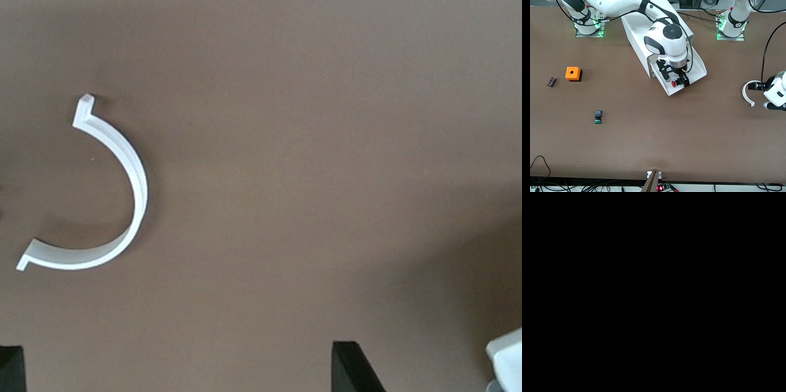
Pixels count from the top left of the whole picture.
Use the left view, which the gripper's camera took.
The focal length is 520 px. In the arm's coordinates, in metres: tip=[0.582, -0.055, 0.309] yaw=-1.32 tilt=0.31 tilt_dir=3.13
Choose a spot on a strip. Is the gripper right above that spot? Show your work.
Strip: pixel (139, 193)
Where the gripper would land: (229, 96)
Offset right in the image ≈ -0.082 m
Offset up in the image ≈ -0.088 m
Image right, in the arm's axes = (cos(yaw), sin(yaw)) = (cos(-1.32), sin(-1.32)) = (0.248, -0.969)
Image up, in the arm's axes = (-sin(yaw), cos(yaw)) = (0.969, 0.248)
Move = offset right · image right + offset up · image up = -0.082 · (0.248, -0.969) + (-0.088) · (0.969, 0.248) = (-0.106, 0.058) m
Goal = tip + move = (0.582, -0.055) + (-0.106, 0.058) = (0.476, 0.003) m
Length of the move = √((-0.106)² + 0.058²) = 0.121 m
Lined up (within 0.02 m)? 0.121 ≥ 0.02, so no
